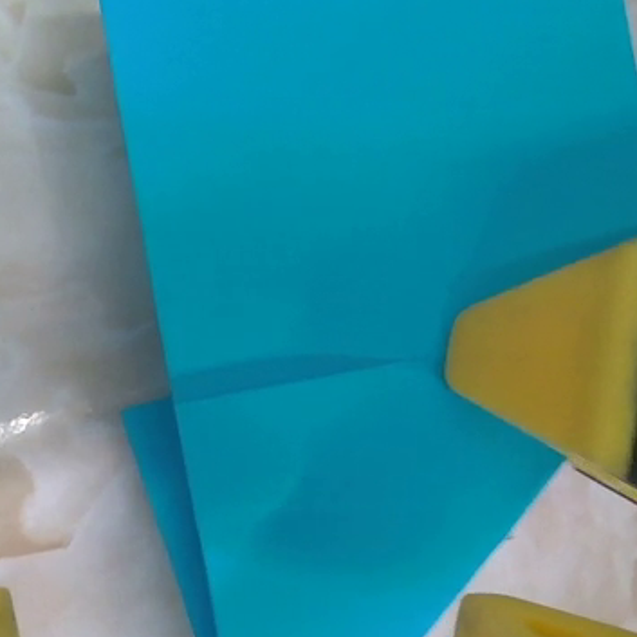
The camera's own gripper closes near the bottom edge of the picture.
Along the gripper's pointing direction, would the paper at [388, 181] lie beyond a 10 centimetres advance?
no
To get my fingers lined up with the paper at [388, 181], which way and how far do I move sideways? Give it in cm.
Roughly 2.8 centimetres to the right.
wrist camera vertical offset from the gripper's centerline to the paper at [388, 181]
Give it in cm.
Just 4.5 centimetres up.
